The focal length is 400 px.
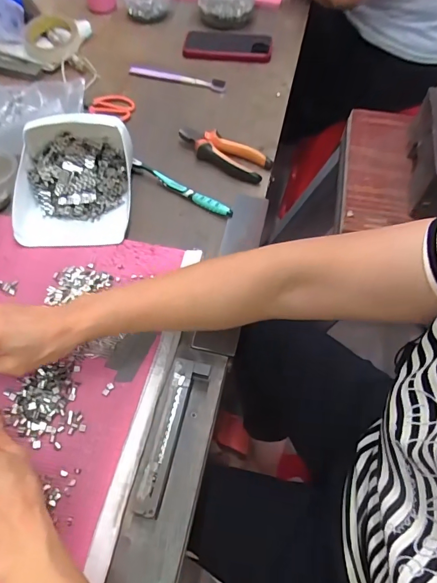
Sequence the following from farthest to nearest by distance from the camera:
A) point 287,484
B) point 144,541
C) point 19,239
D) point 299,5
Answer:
point 299,5 → point 287,484 → point 19,239 → point 144,541

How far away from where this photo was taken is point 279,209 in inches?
60.38

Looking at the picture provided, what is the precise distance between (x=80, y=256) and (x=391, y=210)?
1.526 ft

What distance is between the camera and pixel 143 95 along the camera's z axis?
74.1cm

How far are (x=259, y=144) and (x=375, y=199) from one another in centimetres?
20.0

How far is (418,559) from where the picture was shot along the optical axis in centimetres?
27.0

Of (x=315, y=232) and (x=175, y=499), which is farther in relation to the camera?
(x=315, y=232)

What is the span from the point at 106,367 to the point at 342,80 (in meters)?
1.04

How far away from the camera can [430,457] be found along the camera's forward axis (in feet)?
0.96

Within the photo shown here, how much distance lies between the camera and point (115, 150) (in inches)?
22.47

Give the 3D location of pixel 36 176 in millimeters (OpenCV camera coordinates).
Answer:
(-253, -156, 534)

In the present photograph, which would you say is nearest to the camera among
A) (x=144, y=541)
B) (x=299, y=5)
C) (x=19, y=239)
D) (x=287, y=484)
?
(x=144, y=541)

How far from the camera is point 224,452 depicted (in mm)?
1037

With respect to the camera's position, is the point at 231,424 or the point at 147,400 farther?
the point at 231,424

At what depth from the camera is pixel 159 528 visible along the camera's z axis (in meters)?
0.35

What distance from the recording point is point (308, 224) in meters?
1.04

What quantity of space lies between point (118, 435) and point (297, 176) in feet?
4.19

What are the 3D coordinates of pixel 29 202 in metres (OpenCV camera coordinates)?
(-0.260, -0.120, 0.527)

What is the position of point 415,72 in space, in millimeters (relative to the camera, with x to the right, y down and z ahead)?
(517, -580, 1158)

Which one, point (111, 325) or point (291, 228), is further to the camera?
point (291, 228)

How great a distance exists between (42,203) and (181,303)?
11.18 inches

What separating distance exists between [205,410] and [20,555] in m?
0.21

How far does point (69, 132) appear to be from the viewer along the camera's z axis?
55.7 cm
